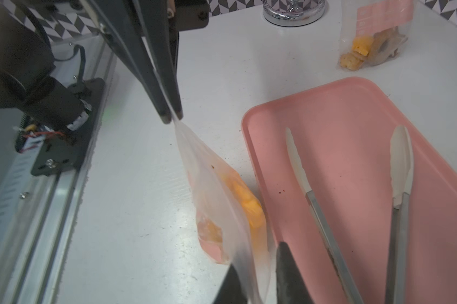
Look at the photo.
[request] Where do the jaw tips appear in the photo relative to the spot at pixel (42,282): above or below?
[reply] The jaw tips appear above the spot at pixel (42,282) in the photo.
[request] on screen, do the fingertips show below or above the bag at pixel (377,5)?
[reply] In the photo, the fingertips are below the bag at pixel (377,5).
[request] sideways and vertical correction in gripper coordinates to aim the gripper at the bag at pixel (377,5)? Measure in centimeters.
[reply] The gripper should go 19 centimeters right and 15 centimeters up.
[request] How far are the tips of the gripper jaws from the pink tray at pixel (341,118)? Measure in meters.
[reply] Roughly 0.28 meters.
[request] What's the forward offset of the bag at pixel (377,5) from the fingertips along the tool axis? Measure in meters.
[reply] Still 0.28 meters.
